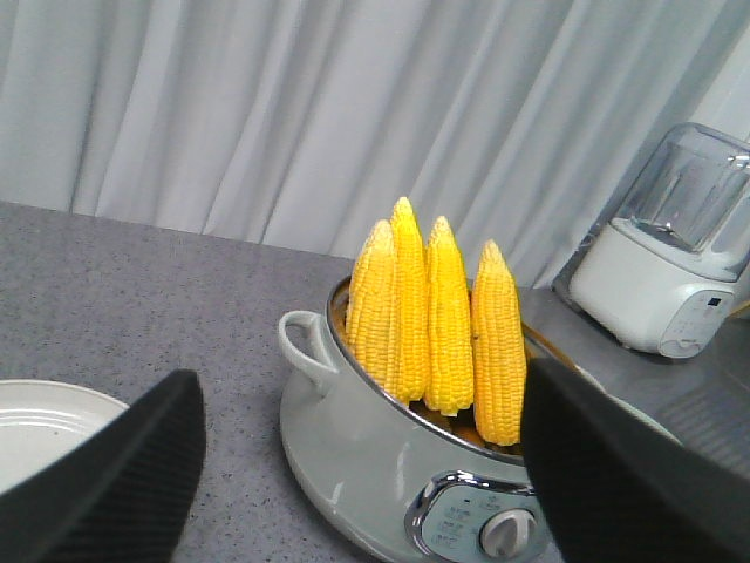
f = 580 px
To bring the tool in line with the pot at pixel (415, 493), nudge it right.
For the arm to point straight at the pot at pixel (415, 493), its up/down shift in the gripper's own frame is 8.2 inches down.
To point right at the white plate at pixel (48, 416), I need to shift 8.7 inches to the left and 7.4 inches down.
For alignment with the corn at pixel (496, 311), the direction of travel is right.
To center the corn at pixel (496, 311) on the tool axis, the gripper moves 4.9 inches to the right and 6.4 inches down.
